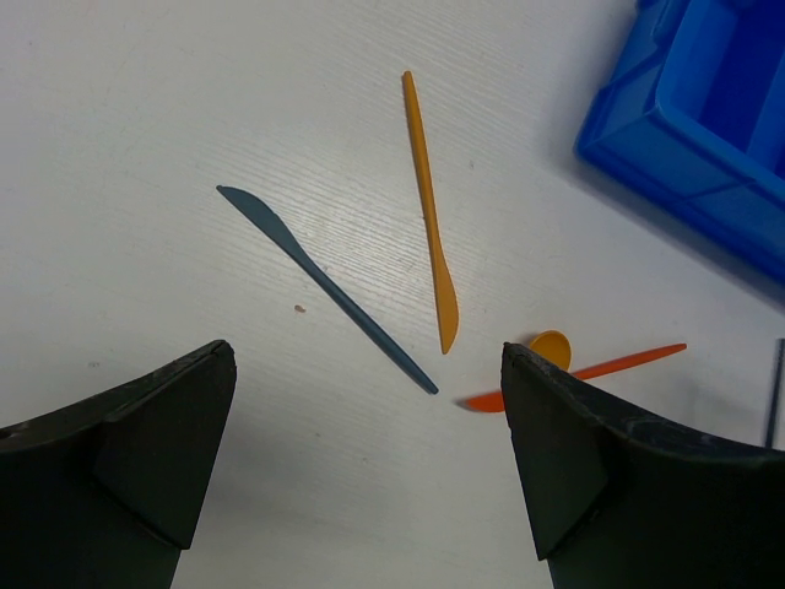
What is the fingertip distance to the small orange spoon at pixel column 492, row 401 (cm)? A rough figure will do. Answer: approx. 20 cm
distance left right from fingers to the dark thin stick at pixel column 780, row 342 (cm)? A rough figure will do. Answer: right: 33 cm
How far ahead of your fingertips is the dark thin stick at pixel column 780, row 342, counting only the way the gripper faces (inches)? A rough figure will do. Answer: approx. 6 in
